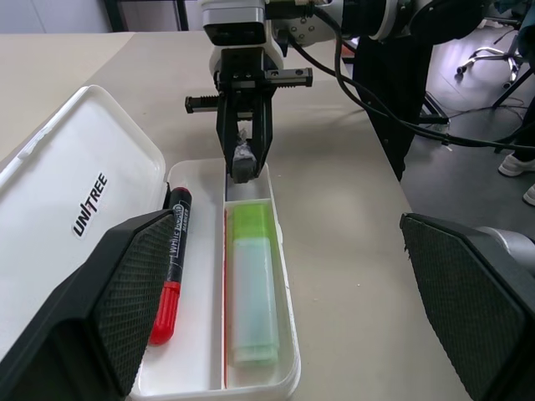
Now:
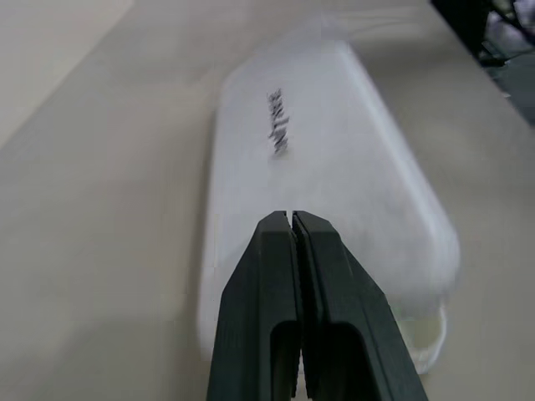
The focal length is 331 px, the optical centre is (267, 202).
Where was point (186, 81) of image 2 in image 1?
hidden
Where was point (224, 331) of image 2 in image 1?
on the gripper
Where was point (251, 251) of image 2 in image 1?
on the gripper
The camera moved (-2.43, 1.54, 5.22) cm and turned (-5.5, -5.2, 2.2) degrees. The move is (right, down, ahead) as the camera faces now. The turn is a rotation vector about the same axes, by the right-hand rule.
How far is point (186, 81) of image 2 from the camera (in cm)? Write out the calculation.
Same point in image 1: hidden, so can't triangulate
Estimated depth ~ 30.5 cm
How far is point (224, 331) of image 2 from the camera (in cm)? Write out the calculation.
Same point in image 1: it moves with the camera, so can't triangulate
Estimated depth ~ 5.9 cm
